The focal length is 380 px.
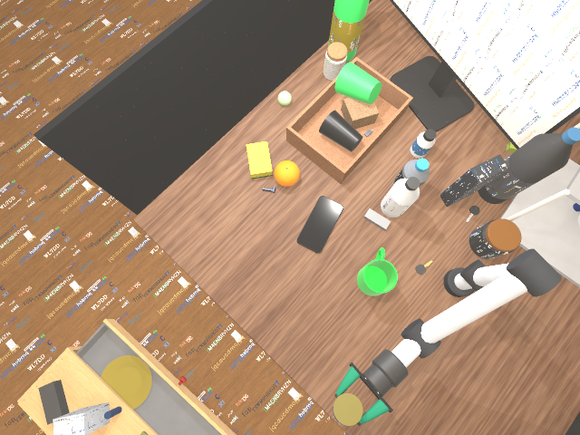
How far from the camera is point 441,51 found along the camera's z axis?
100.4 centimetres

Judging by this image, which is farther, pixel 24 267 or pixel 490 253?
pixel 24 267

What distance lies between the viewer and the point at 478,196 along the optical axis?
1049 mm

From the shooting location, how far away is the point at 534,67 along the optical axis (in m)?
0.798

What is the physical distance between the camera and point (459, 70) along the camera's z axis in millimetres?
985

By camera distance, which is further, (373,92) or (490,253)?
(373,92)

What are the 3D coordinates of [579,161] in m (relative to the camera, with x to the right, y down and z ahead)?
(0.821, -0.158, 1.082)

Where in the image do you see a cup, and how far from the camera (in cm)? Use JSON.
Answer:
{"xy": [357, 83], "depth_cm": 101.1}

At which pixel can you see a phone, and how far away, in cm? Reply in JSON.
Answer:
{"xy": [320, 224], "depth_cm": 101.2}

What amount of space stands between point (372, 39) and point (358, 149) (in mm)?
386

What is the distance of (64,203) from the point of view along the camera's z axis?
200.7 cm

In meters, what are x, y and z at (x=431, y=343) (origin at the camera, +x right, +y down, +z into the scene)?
(0.285, 0.252, 0.766)

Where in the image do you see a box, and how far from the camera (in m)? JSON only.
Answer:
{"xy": [474, 179], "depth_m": 0.876}

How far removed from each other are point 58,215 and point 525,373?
210.8 centimetres

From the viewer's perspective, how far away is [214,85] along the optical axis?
4.278ft

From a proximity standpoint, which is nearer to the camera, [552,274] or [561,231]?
[552,274]

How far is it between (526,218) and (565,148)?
0.290 m

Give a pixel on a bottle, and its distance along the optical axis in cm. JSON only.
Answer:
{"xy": [531, 165], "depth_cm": 83.7}

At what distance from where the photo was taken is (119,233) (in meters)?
1.966

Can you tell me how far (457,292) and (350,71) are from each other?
63.2 centimetres

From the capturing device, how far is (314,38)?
1.630 meters
